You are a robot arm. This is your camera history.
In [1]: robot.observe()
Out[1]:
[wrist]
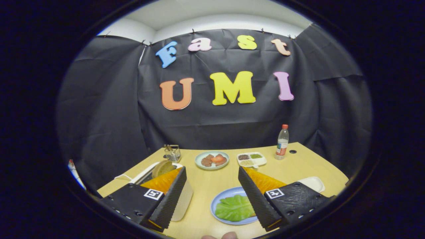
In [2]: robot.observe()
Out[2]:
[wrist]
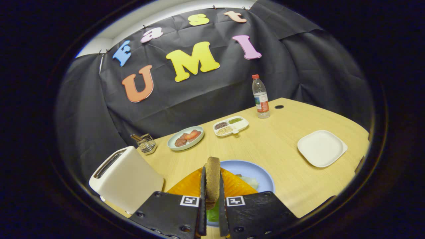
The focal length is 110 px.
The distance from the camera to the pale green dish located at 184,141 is 499 mm.
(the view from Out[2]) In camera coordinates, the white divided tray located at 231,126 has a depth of 503 mm.
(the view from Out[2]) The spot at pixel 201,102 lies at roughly 792 mm from the camera.
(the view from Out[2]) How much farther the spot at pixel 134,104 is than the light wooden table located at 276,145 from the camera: 426 mm.
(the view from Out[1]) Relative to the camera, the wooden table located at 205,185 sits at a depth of 379 mm.
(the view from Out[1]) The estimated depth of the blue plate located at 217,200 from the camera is 255 mm.
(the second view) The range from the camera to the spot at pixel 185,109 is 794 mm.
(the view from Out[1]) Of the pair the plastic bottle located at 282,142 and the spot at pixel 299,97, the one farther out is the spot at pixel 299,97.
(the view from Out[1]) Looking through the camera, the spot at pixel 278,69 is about 754 mm away.
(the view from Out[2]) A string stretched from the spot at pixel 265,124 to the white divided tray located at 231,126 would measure 161 mm.
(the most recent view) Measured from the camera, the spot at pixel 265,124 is 436 mm away.
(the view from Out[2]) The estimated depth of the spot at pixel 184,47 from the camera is 634 mm.
